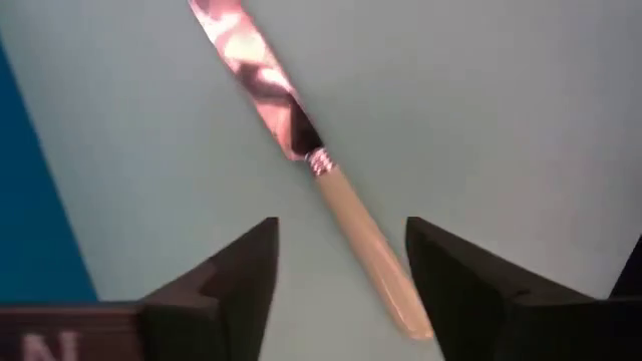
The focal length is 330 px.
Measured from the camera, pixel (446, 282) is 8.2 cm away.
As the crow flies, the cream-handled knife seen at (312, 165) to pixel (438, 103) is 6.0 cm.
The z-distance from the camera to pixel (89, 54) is 14.9 cm.
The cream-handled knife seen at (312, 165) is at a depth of 14.9 cm.
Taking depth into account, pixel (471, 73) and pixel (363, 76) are 4.3 cm apart.
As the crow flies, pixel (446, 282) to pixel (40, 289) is 17.3 cm.
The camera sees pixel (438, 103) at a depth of 13.4 cm.
